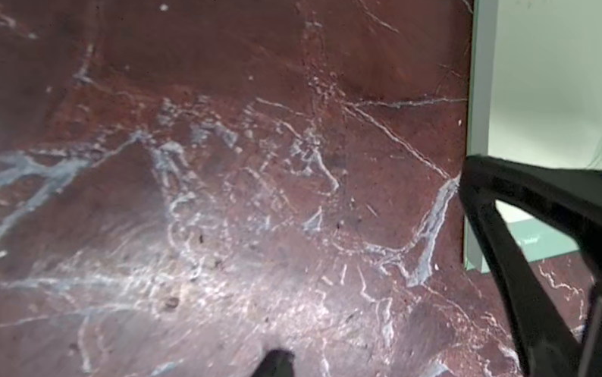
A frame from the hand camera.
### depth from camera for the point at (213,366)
Maybe 187 millimeters.

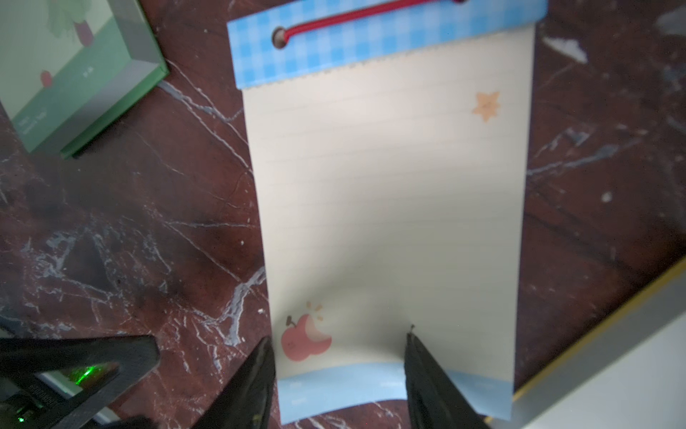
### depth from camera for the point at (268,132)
Maybe 89 millimeters.

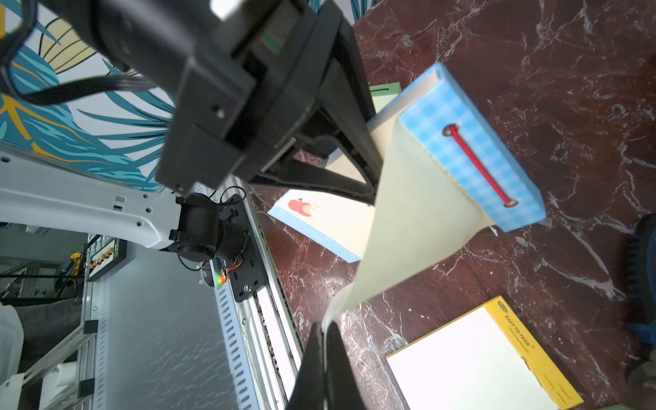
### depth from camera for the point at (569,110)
Maybe 283 millimeters.

